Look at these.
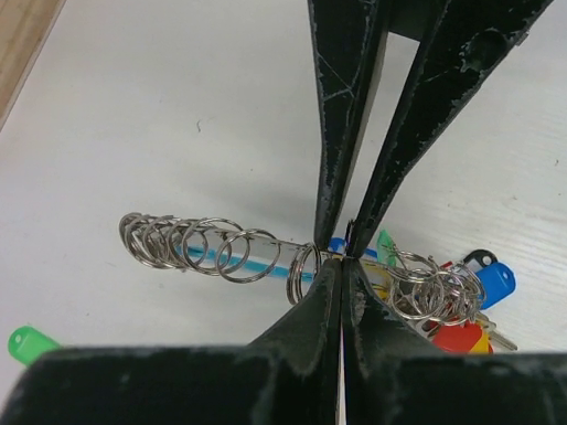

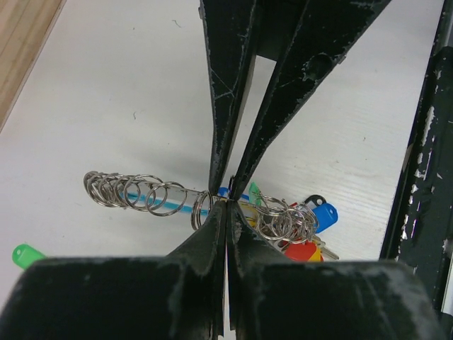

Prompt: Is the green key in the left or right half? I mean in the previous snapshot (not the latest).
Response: left

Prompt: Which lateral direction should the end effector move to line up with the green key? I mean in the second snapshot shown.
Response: left

